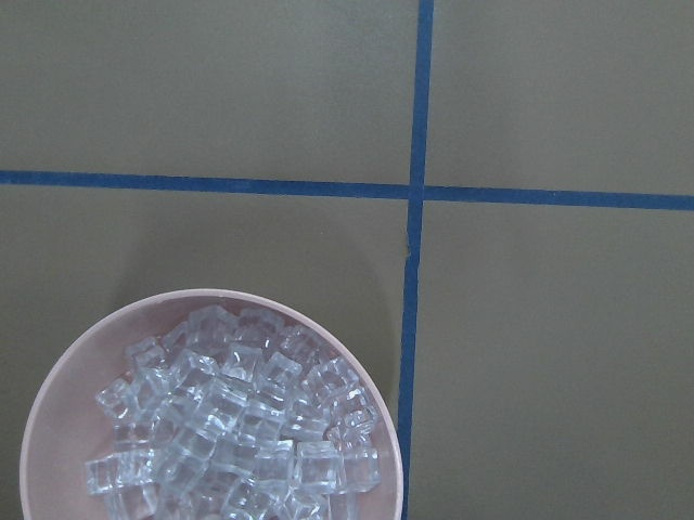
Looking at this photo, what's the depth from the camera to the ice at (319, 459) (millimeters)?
290 mm
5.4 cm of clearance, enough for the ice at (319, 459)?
yes
